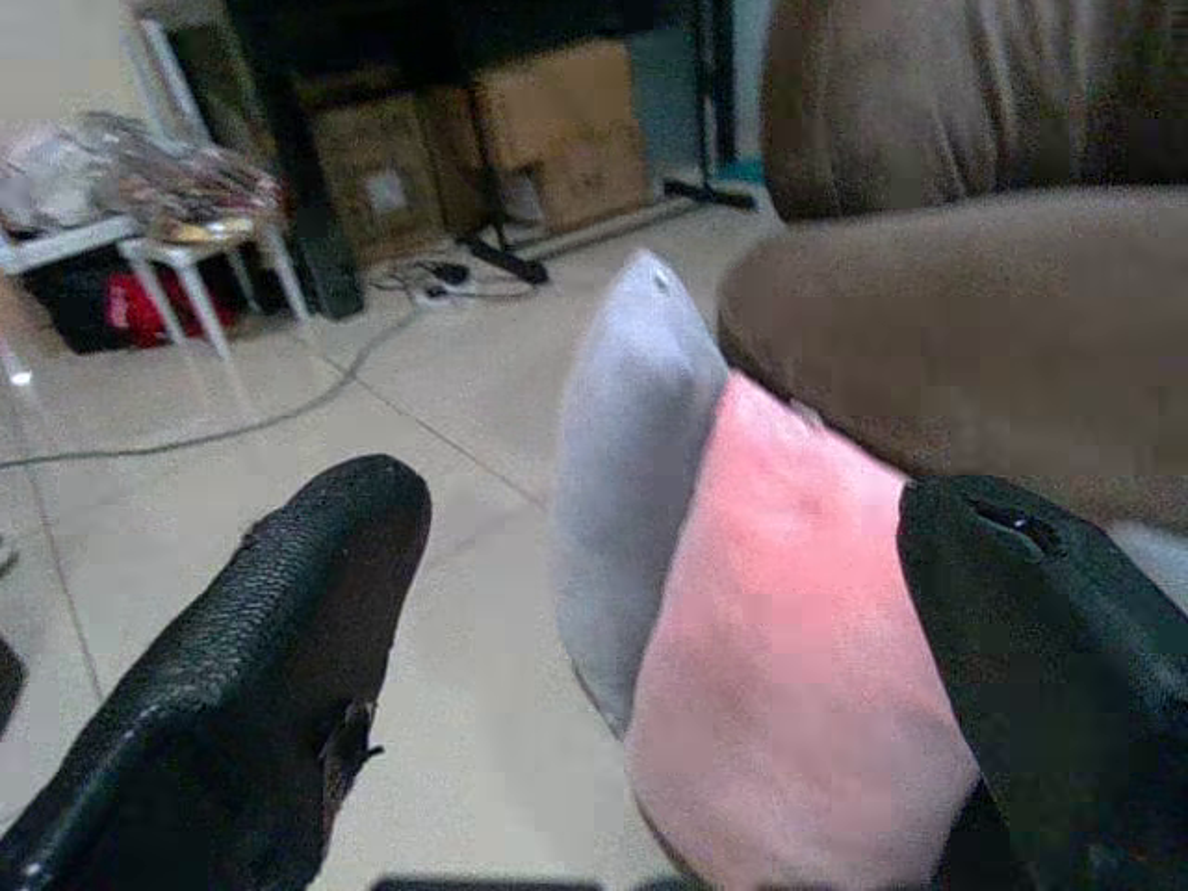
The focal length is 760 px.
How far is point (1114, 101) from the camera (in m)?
0.705
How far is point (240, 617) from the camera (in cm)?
6.3
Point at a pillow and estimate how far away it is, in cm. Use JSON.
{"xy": [650, 372], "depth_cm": 55.7}
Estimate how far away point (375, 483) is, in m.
0.090
